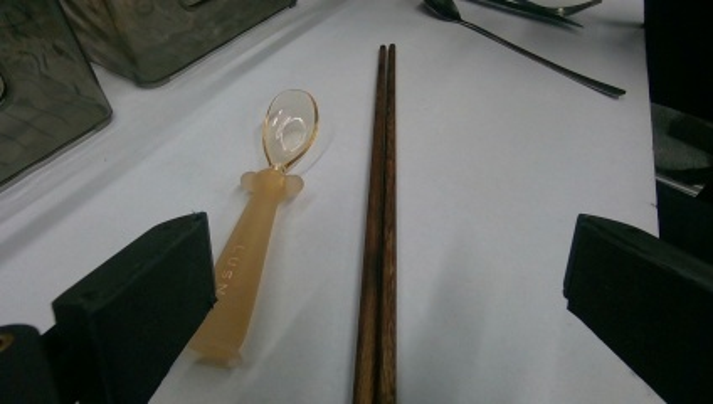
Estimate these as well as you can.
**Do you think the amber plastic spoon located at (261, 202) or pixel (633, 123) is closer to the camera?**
The amber plastic spoon located at (261, 202)

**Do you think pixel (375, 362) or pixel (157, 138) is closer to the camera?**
Pixel (375, 362)

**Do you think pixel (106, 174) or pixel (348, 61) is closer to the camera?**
Pixel (106, 174)

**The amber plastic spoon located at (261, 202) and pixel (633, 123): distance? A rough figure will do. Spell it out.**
Nine inches

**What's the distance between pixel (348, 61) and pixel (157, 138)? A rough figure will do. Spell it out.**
Five inches

